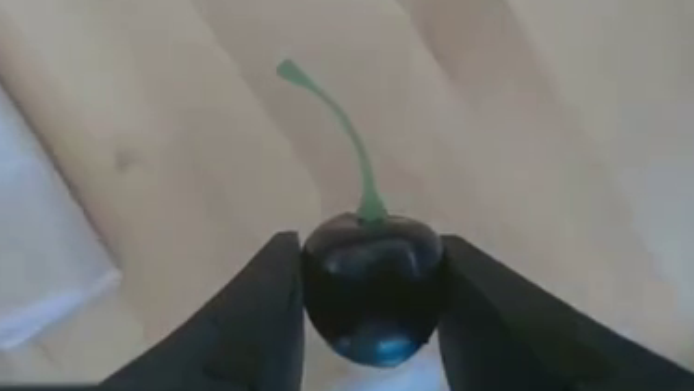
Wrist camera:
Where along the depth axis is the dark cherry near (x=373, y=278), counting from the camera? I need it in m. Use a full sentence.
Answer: Measured from the camera, the dark cherry near (x=373, y=278) is 0.096 m away.
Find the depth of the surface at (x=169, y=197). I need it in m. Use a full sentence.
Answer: The surface at (x=169, y=197) is at a depth of 0.354 m.
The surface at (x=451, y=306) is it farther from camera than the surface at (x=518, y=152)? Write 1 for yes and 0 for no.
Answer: 0
